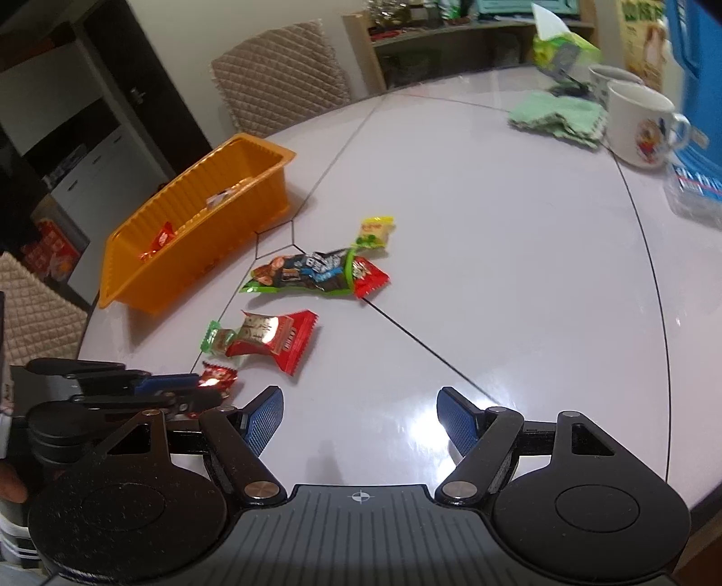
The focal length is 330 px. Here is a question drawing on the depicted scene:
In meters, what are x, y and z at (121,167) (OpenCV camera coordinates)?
(-1.983, -1.197, 2.085)

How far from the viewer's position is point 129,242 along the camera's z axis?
0.422 meters

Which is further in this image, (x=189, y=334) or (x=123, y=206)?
(x=123, y=206)

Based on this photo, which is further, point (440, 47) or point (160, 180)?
point (160, 180)

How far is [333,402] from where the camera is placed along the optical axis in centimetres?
22.5

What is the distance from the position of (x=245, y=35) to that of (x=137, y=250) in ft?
3.642

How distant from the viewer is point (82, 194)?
5.440 ft

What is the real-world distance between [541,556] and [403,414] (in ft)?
0.561

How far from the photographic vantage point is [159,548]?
36 millimetres

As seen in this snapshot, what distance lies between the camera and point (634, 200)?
239 mm

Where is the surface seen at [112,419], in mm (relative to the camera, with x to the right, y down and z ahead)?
(-131, 57, 136)

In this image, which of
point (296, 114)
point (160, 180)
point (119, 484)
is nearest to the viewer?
point (119, 484)

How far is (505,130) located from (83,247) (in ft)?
8.002

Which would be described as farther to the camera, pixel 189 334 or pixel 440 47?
pixel 440 47

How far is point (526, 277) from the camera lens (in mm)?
234

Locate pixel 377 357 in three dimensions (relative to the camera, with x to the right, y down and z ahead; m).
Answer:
(0.012, 0.032, 0.235)

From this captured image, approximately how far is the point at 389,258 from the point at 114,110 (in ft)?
10.697

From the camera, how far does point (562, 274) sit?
22.4cm

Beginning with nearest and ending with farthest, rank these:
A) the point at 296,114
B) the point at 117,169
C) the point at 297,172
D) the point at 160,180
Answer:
1. the point at 297,172
2. the point at 296,114
3. the point at 117,169
4. the point at 160,180

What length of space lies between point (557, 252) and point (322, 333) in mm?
201

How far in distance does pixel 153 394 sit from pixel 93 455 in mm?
163

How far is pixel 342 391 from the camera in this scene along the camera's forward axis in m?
0.227

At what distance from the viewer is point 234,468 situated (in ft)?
0.206
